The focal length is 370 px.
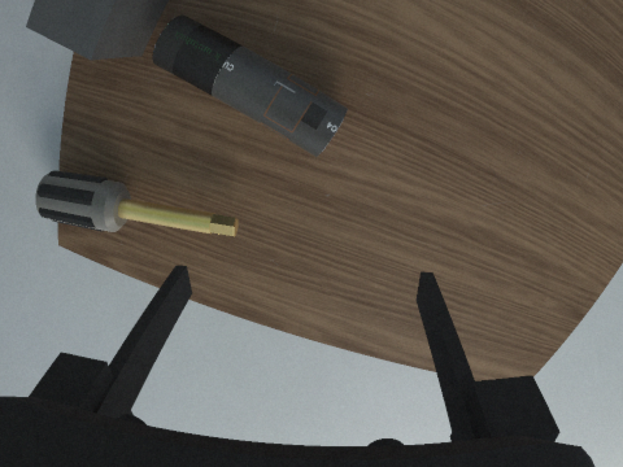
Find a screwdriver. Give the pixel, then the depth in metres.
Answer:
(114, 206), 0.138 metres

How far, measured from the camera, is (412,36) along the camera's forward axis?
119 millimetres

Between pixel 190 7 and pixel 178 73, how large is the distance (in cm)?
3.2

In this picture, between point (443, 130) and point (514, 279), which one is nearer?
point (443, 130)

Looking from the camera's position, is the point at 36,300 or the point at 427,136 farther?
the point at 36,300

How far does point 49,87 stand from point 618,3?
26.1 centimetres

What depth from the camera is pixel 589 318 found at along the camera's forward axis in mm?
175

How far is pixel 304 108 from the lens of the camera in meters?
0.115

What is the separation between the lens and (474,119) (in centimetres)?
13.1

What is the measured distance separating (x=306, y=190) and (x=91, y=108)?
0.104m

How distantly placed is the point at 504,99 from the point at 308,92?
3.09 inches

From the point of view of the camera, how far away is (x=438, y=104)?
5.11 inches

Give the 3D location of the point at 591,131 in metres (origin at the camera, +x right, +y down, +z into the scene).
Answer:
(0.124, -0.046, 0.126)

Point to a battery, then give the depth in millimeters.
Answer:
(249, 83), 112 millimeters

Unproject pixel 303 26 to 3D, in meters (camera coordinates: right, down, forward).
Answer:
(-0.004, -0.076, 0.120)

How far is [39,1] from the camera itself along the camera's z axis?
0.278 ft

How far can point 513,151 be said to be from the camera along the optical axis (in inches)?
5.32

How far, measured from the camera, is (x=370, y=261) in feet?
0.535
